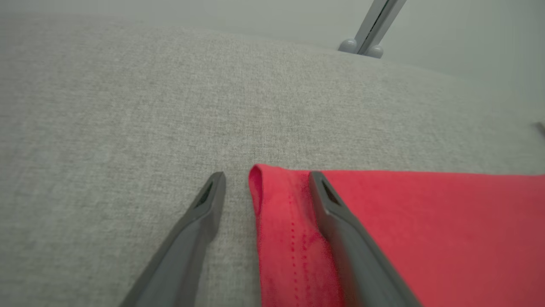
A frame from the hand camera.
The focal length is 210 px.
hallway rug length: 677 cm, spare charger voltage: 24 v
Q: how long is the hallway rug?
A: 677 cm
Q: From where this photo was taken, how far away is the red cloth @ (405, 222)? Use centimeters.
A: About 9.7 centimeters.
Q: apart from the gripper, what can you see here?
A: red cloth, grey woven surface, grey metal post, pale wall
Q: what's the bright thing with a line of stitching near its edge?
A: a red cloth
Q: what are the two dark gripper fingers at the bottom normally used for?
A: grabbing and holding things
